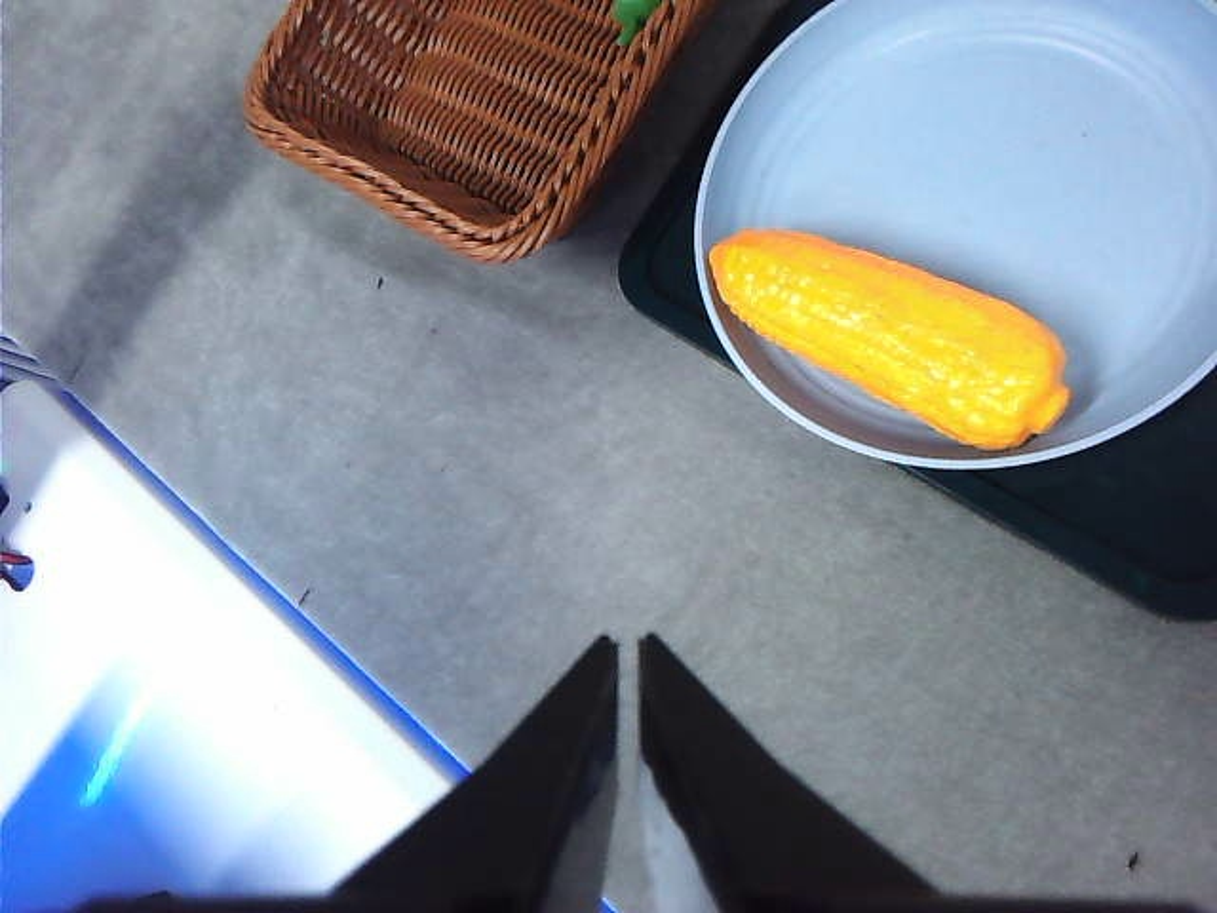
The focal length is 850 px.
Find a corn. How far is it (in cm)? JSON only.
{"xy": [890, 333], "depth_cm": 29.2}
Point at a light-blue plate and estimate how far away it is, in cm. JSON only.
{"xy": [991, 115], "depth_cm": 33.5}
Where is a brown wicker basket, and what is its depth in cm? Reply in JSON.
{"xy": [459, 94], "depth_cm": 42.9}
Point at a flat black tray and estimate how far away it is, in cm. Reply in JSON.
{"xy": [1122, 514], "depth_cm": 29.2}
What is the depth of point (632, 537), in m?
0.36
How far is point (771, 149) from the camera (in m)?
0.35
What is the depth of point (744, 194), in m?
0.35
